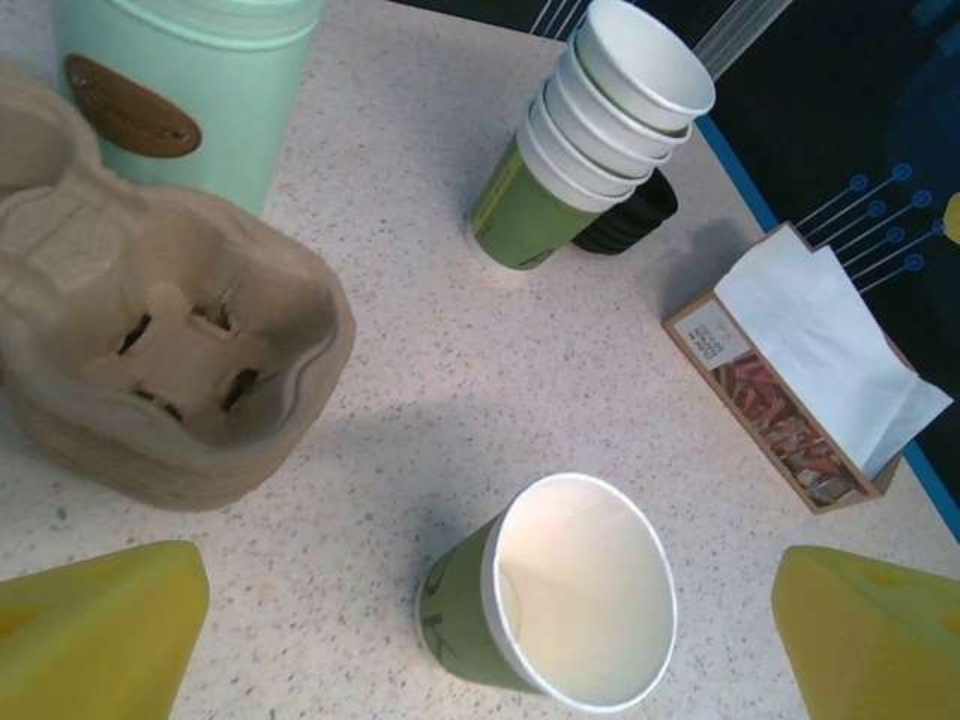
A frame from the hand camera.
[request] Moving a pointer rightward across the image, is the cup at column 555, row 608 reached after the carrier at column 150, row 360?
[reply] Yes.
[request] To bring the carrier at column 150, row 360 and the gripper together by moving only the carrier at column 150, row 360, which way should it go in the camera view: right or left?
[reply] Right.
